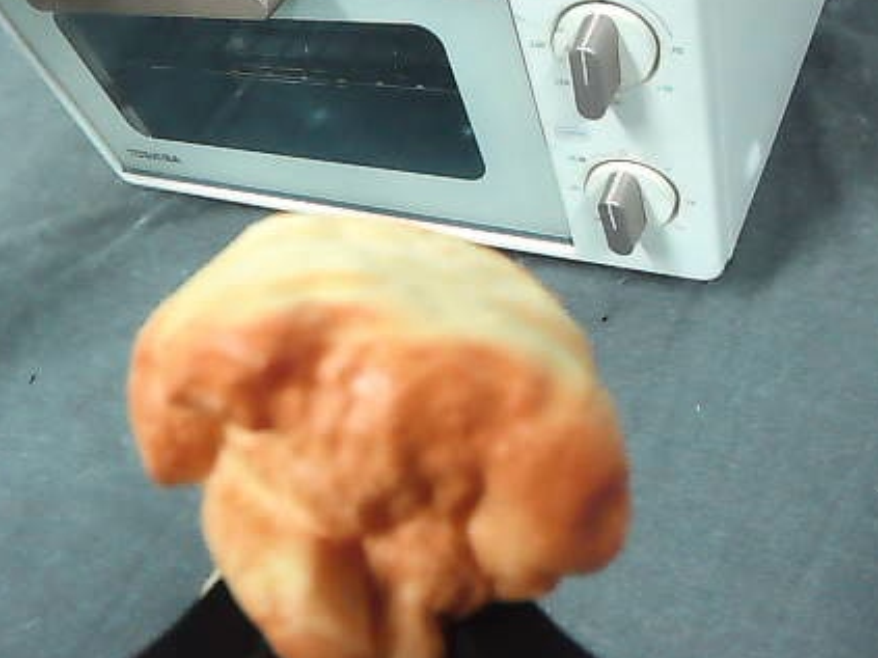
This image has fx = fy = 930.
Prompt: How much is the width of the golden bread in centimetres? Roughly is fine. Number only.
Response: 4

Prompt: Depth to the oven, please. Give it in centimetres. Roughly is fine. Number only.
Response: 31

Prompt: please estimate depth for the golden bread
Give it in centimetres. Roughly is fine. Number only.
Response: 8

